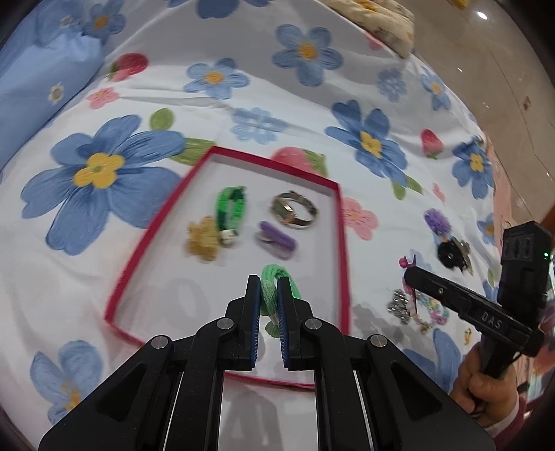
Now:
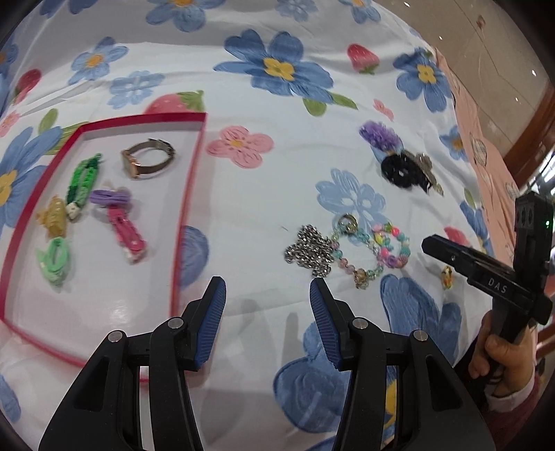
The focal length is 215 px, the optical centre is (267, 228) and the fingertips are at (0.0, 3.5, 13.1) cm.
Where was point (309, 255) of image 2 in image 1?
[399, 309]
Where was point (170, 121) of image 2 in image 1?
[305, 179]
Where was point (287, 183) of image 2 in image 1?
[387, 256]
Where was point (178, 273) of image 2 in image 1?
[346, 317]
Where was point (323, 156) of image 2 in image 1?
[405, 237]
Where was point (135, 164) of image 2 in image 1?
[294, 215]
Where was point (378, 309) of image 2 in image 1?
[432, 348]
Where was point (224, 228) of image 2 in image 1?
[357, 284]
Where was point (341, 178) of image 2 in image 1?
[415, 257]
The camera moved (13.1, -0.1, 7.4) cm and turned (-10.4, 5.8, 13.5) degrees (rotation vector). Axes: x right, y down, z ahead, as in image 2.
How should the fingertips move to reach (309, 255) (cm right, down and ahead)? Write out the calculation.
Match in image 1: (399, 309)
Lens distortion: too large to triangulate
Depth ≈ 18.8 cm
Right of the camera = (x - centre x) · depth / focal length = (309 - 267) · 18.8 / 215 = 3.7 cm
Down from the camera = (y - centre y) · depth / focal length = (255 - 228) · 18.8 / 215 = 2.4 cm
Offset = (right, down, depth) - fingertips = (3.7, 2.4, 18.8) - (0.0, 3.5, 13.1) = (3.7, -1.1, 5.7) cm
Is that point where the fingertips would close? no
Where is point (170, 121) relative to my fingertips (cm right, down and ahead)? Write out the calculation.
Match in image 1: (305, 179)
Lens distortion: too large to triangulate
Depth ≈ 23.7 cm
Right of the camera ≈ -12.8 cm
Down from the camera ≈ -14.0 cm
Offset = (right, down, depth) - fingertips = (-12.8, -14.0, 23.7) - (0.0, 3.5, 13.1) = (-12.8, -17.5, 10.6) cm
Is that point where the fingertips would close? no
